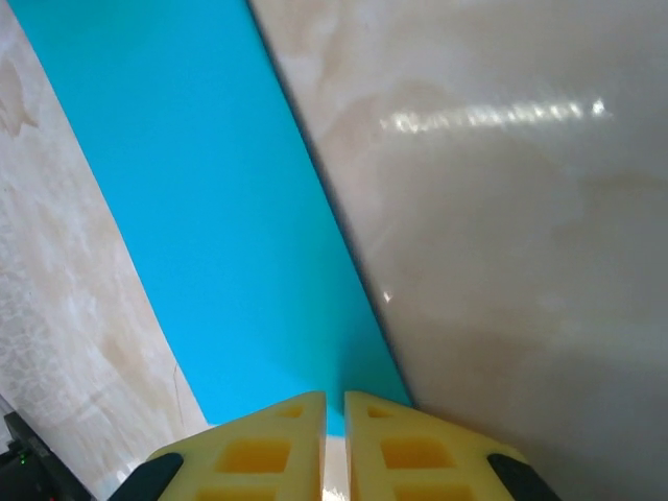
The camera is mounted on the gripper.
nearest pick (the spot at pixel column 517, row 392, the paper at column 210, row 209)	spot at pixel column 517, row 392
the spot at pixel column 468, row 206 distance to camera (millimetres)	61
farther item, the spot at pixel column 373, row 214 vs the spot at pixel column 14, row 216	spot at pixel column 14, row 216
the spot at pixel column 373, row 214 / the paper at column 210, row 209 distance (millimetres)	47
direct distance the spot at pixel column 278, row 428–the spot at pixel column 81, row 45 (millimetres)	117
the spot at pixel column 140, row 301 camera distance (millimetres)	147
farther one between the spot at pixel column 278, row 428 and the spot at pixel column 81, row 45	spot at pixel column 81, row 45
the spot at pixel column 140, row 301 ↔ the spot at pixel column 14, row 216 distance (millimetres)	124
